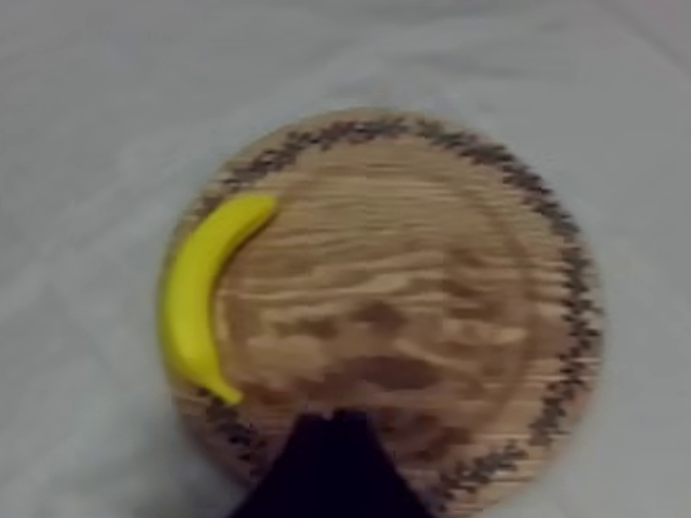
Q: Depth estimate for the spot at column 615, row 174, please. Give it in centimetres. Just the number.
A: 52.7
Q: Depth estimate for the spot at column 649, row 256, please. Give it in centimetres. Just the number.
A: 50.1
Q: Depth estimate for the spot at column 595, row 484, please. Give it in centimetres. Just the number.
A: 43.6
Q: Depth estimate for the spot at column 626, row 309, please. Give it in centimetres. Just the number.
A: 48.4
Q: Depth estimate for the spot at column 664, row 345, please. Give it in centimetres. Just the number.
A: 47.4
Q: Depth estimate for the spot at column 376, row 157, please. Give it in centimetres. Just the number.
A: 52.0
